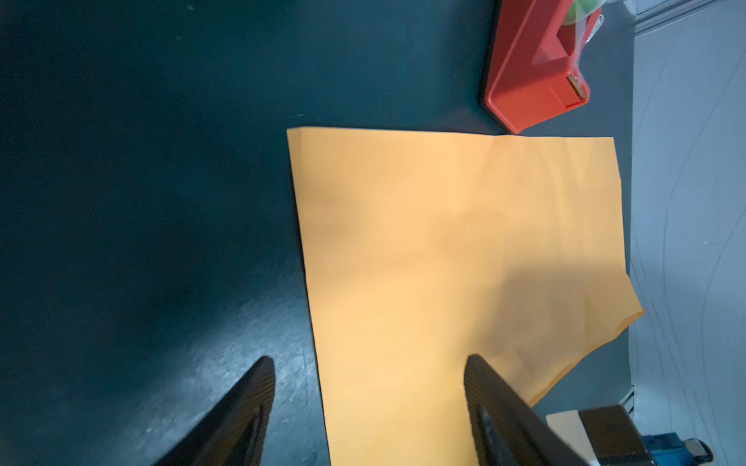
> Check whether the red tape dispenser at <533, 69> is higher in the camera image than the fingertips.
Yes.
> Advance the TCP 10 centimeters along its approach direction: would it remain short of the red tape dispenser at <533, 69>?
yes
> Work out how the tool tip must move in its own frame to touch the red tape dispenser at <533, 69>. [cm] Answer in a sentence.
Measured from the fingertips in the tool frame, the red tape dispenser at <533, 69> lies 12.9 centimeters to the right, 9.8 centimeters up and 16.6 centimeters forward.
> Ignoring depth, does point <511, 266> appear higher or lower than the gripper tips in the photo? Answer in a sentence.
In the photo, point <511, 266> appears higher than the gripper tips.
